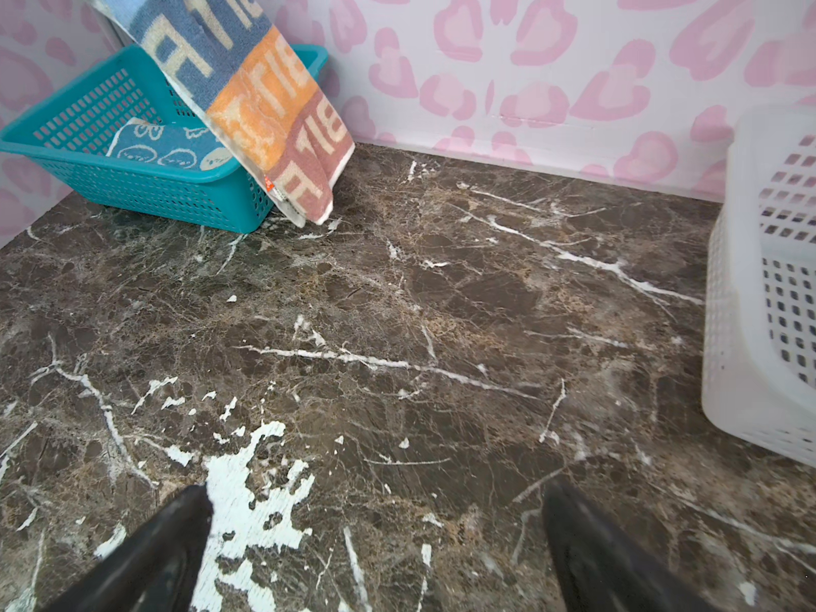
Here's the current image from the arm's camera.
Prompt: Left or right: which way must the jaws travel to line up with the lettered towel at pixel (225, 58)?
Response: left

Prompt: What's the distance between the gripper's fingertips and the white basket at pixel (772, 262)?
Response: about 43.1 cm

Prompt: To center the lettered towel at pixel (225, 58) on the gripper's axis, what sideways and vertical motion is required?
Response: 12.2 cm left, 13.4 cm up

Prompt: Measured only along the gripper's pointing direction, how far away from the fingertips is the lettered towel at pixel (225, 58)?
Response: about 28.8 cm

